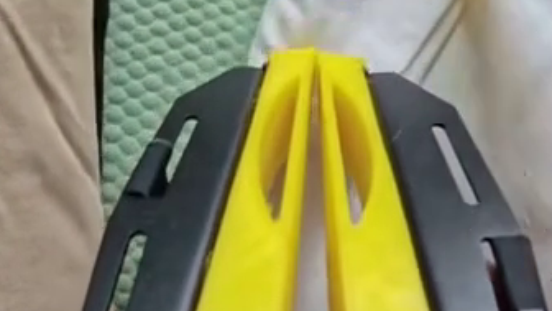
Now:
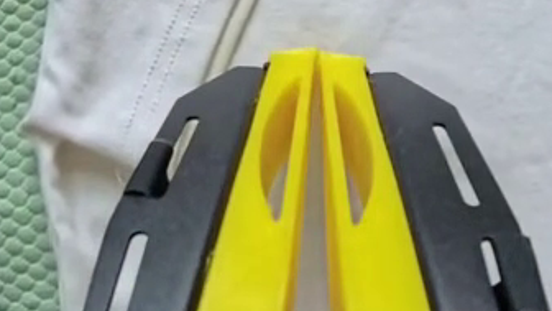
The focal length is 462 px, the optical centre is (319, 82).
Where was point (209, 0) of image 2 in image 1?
[409, 33]
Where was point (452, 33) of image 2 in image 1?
out of view
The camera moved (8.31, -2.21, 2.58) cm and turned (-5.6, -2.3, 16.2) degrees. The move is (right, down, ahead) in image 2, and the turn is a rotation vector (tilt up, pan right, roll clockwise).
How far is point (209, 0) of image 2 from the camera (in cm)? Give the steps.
In image 1: (409, 33)
Lens distortion: small
Corrected for the turn = (409, 33) rotated by (5.6, 2.3, -16.2) degrees = (406, -40)
Shift in x = 406 - 209 = 197 px
Pixels from centre = 406 - 319 = 87 px
Depth = (focal length * move right - pixels from centre * move ahead) / shift = (462 * 8.31 - 87 * 2.58) / 197 = (3839.22 - 224.46) / 197 = 3614.76 / 197 = 18.3 cm
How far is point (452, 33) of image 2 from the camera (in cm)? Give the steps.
In image 1: out of view, so can't triangulate
Estimated depth ~ 19.9 cm
